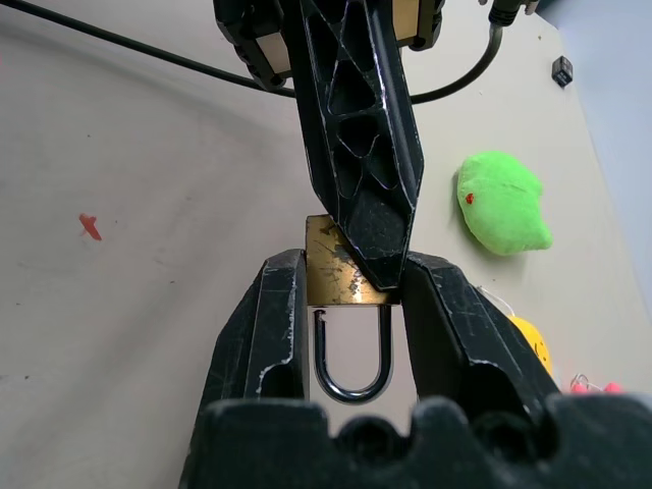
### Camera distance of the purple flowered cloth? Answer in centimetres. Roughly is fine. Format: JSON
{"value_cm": null}

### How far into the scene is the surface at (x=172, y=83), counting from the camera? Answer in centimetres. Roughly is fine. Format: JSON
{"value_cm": 25}

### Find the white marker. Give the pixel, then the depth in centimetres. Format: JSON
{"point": null, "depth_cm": null}

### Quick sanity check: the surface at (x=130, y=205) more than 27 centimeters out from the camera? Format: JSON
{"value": false}

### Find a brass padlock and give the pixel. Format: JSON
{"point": [342, 278]}

